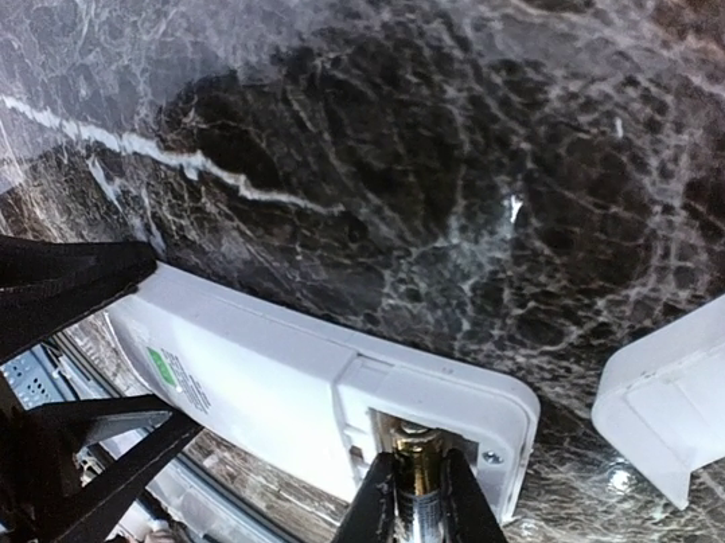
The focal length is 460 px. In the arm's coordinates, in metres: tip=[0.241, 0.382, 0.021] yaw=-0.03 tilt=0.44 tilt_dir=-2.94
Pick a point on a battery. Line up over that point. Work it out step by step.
Battery: pixel (420, 535)
Where the gripper would land: (419, 468)
Error right in the image ~ 0.004 m
Error up in the image ~ -0.012 m
Image right, in the arm's axes = (cos(yaw), sin(yaw)) = (cos(-0.03), sin(-0.03)) = (1.000, -0.030)
Image up, in the arm's axes = (-sin(yaw), cos(yaw)) = (0.030, 1.000)
Move = error right * image right + error up * image up = 0.004 * (1.000, -0.030) + (-0.012) * (0.030, 1.000) = (0.004, -0.012) m
Target = tip + move = (0.241, 0.382) + (0.004, -0.012) = (0.245, 0.370) m
Length of the move = sqrt(0.004**2 + (-0.012)**2) = 0.013 m
Lined up to begin with (within 0.02 m)? 0.013 < 0.02, so yes
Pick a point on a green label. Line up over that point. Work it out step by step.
Green label: pixel (159, 362)
Where the gripper would land: (419, 468)
Error right in the image ~ -0.078 m
Error up in the image ~ 0.003 m
Image right, in the arm's axes = (cos(yaw), sin(yaw)) = (cos(-0.03), sin(-0.03)) = (1.000, -0.030)
Image up, in the arm's axes = (-sin(yaw), cos(yaw)) = (0.030, 1.000)
Move = error right * image right + error up * image up = -0.078 * (1.000, -0.030) + 0.003 * (0.030, 1.000) = (-0.078, 0.005) m
Target = tip + move = (0.241, 0.382) + (-0.078, 0.005) = (0.163, 0.387) m
Length of the move = sqrt((-0.078)**2 + 0.005**2) = 0.078 m
Lined up to begin with (within 0.02 m)? 0.078 >= 0.02, so no
